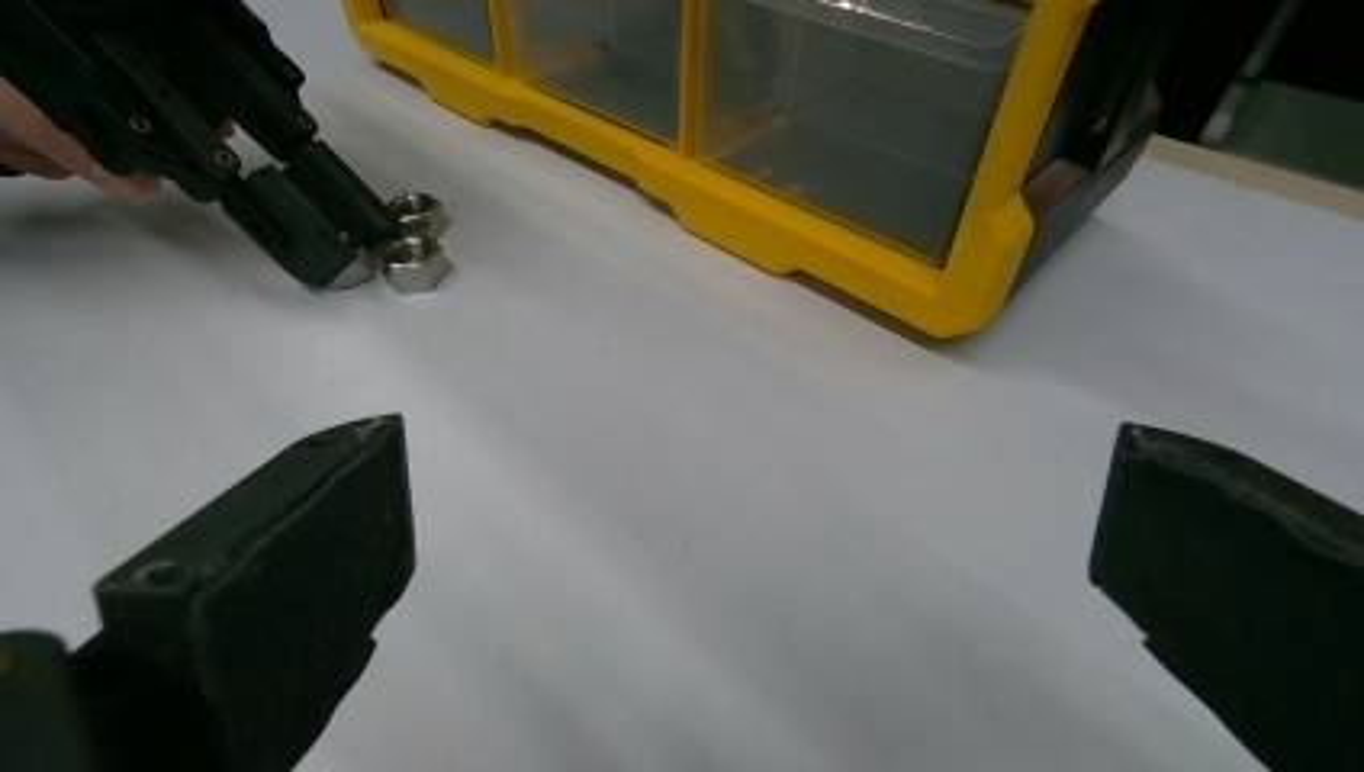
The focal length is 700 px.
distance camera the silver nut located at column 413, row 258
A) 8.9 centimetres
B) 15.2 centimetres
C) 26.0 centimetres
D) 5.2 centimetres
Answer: C) 26.0 centimetres
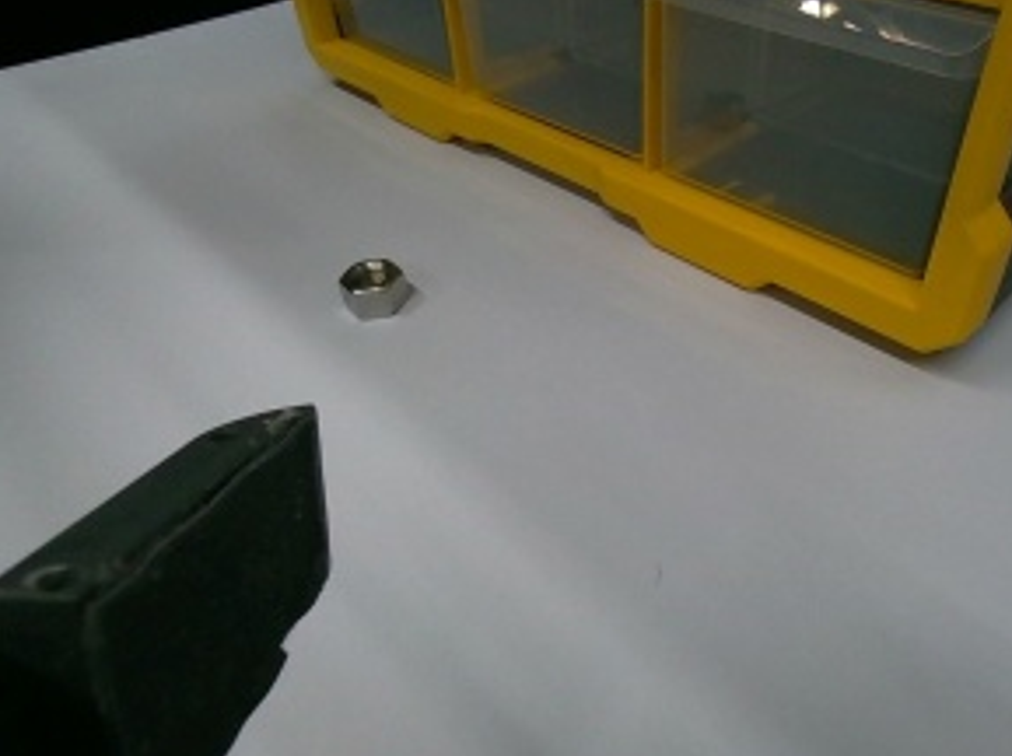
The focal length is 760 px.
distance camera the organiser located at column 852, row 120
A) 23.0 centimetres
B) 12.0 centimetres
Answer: A) 23.0 centimetres
